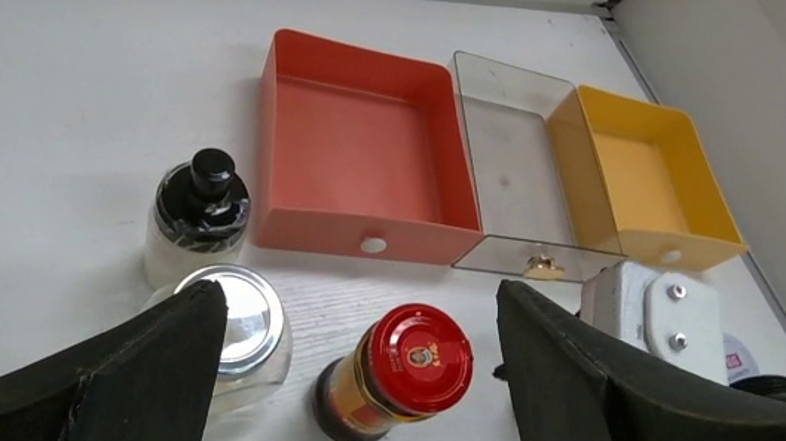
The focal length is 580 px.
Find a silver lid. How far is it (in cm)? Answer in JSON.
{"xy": [254, 309], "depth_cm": 34.4}
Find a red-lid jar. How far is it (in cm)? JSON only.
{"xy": [406, 371], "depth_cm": 32.8}
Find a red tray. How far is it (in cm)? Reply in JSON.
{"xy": [364, 161], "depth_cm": 56.1}
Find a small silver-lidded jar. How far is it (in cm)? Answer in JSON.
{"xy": [257, 339], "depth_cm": 33.5}
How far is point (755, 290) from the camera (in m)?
0.707
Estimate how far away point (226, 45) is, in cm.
56.6
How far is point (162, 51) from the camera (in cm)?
53.4
